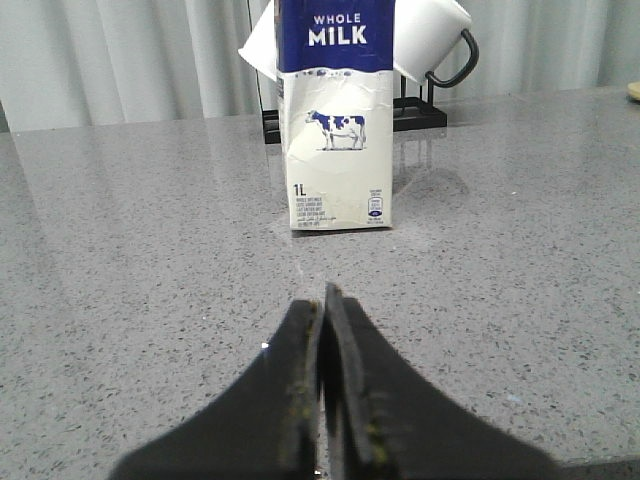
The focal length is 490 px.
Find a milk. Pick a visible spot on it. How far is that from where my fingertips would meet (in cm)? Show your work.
Where the fingertips would meet: pixel (318, 360), depth ≈ 11.6 cm
Milk: pixel (334, 42), depth ≈ 30.1 cm
Forward = object depth - fingertip depth = 30.1 - 11.6 = 18.5 cm
Right of the fingertips ≈ 0.9 cm
Down from the fingertips ≈ -14.1 cm
Total distance = √(forward² + right² + down²) = √(18.5² + 0.9² + (-14.1)²) = 23.3 cm
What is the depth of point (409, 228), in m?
0.353
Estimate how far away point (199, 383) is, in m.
0.221
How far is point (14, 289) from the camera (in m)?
0.307
